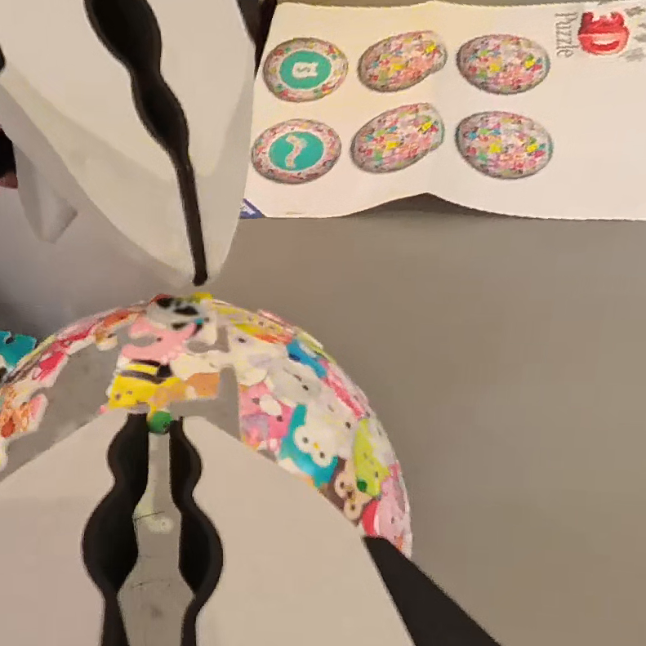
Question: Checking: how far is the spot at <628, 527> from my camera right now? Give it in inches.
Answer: Roughly 10.5 in.

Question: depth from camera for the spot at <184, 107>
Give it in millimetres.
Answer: Roughly 152 mm.

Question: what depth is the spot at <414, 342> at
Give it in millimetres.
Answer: Roughly 310 mm.

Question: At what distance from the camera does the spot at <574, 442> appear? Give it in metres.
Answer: Roughly 0.285 m.

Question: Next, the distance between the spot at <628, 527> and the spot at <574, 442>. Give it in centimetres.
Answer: Roughly 3.7 cm.

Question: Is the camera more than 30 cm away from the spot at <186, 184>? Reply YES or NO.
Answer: NO.

